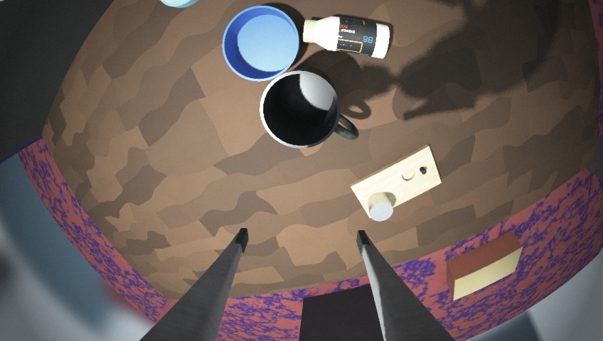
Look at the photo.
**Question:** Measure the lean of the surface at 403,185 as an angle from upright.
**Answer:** approx. 90 degrees

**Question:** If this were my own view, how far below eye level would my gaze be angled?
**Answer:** approx. 62 degrees

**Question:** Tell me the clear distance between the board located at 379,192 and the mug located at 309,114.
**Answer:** approx. 0.097 metres

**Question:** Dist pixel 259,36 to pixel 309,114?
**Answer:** approx. 0.132 metres

